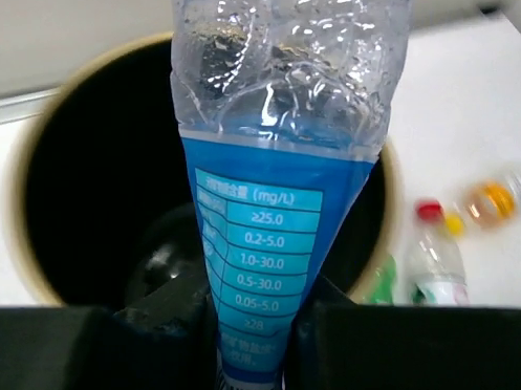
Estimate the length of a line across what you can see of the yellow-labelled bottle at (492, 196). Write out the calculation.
Physical span ≈ 5.8 cm
Edges: (484, 180), (506, 221)
Apparent span = sqrt((506 - 484)^2 + (221 - 180)^2) = 47 px
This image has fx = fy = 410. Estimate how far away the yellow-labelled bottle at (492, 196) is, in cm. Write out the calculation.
Depth = focal length * physical span / apparent span = 410 * 5.8 / 47 = 50.6 cm
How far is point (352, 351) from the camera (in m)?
0.032
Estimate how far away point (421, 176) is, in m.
0.567
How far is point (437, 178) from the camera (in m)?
0.568
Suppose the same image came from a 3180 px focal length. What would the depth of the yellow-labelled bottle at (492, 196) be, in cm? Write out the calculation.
Depth = focal length * physical span / apparent span = 3180 * 5.8 / 47 = 392.4 cm
